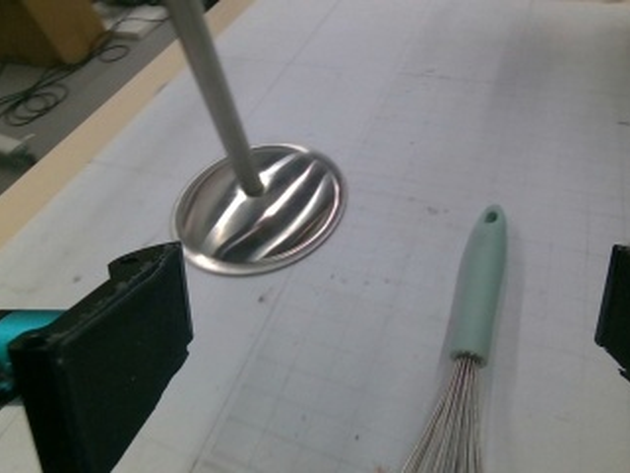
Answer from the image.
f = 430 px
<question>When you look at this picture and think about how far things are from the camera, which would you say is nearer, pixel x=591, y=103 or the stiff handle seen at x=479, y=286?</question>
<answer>the stiff handle seen at x=479, y=286</answer>
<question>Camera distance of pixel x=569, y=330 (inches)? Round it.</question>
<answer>10 in</answer>
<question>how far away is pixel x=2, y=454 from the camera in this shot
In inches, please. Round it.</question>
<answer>11 in</answer>
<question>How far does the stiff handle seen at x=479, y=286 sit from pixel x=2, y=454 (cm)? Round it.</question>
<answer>30 cm</answer>
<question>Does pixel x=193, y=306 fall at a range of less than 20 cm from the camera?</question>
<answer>no</answer>
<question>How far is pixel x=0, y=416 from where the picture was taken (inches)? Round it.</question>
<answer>11 in</answer>
